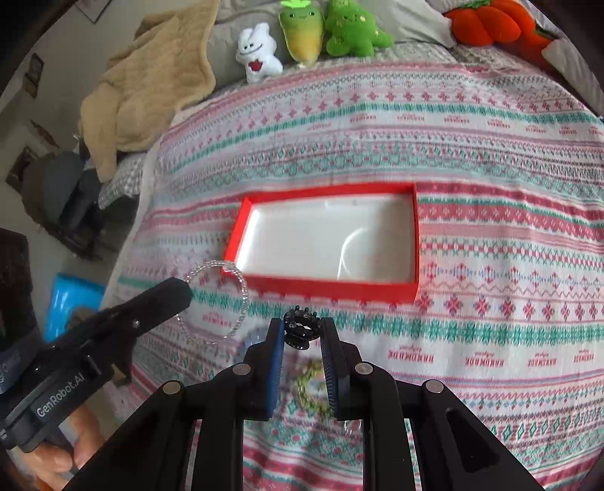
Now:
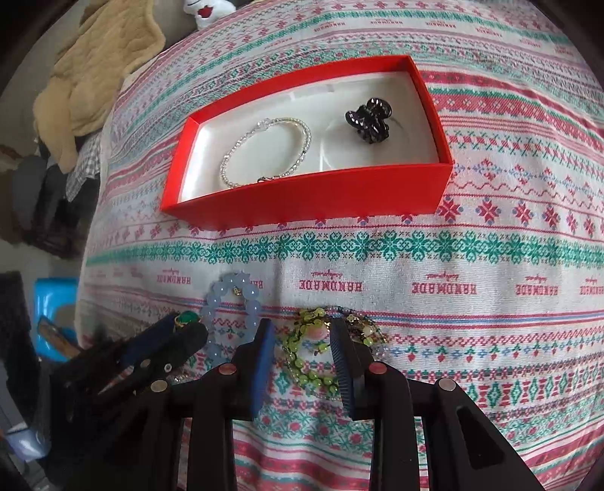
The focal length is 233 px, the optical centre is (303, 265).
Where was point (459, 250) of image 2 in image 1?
[425, 332]
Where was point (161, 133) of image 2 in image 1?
[211, 189]
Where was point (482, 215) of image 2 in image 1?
[448, 308]
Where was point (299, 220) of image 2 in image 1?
[319, 297]
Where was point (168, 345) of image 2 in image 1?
moved
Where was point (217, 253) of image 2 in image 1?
[255, 309]
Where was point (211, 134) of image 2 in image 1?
[261, 217]
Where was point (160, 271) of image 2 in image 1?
[206, 313]
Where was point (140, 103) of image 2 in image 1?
[189, 146]
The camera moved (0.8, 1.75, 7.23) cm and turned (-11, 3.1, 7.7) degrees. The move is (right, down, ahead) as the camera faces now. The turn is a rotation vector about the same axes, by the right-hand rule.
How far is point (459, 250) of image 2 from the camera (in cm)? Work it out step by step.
In image 1: (425, 332)
Lens distortion: too large to triangulate
Depth by eye ≈ 11.4 cm
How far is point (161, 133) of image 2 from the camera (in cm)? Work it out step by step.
In image 1: (211, 189)
Lens distortion: too large to triangulate
Depth by eye ≈ 24.3 cm
